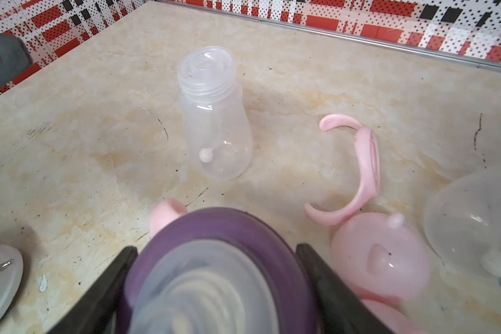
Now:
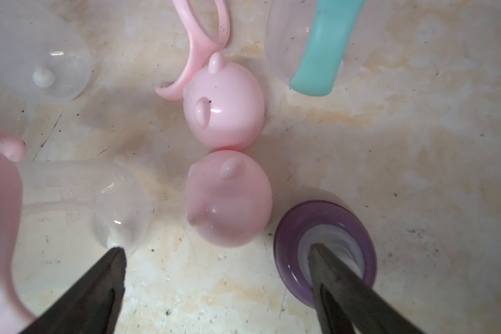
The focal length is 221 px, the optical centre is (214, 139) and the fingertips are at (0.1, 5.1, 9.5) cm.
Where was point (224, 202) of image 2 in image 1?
out of view
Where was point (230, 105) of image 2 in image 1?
[407, 266]
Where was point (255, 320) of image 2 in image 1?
out of view
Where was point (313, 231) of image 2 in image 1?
out of view
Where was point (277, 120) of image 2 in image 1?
[429, 293]
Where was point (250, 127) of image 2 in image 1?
[420, 294]
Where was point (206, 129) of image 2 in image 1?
[375, 276]
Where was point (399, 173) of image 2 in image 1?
out of view
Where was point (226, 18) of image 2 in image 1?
[379, 173]
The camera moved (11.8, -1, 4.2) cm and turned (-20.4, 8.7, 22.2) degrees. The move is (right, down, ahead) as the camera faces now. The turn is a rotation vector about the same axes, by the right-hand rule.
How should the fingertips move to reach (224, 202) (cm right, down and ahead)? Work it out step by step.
Match in image 1: out of view, so can't triangulate
Estimated depth: about 14.0 cm
Right of the camera: about 0.6 cm
Down from the camera: about 3.7 cm
Offset = (right, down, depth) - fingertips = (0.6, 3.7, 14.0) - (0.1, 5.1, 9.5) = (0.5, -1.4, 4.5) cm
Between the fingers? no
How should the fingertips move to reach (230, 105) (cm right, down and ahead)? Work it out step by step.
Match in image 1: (407, 266)
Lens distortion: small
With the camera's turn undone = (407, 266) rotated by (20.4, -8.7, -22.2) degrees = (358, 110)
Shift in x = 358 - 230 = 128 px
Pixels from centre = 358 - 214 = 144 px
Depth = (focal length * move right - pixels from centre * move ahead) / shift = (221 * 11.8 - 144 * 4.2) / 128 = (2607.8 - 604.8) / 128 = 2003 / 128 = 15.6 cm
Right of the camera: about 1.1 cm
Down from the camera: about -2.2 cm
Offset = (right, down, depth) - fingertips = (1.1, -2.2, 15.6) - (0.1, 5.1, 9.5) = (1.0, -7.3, 6.1) cm
Between the fingers? no
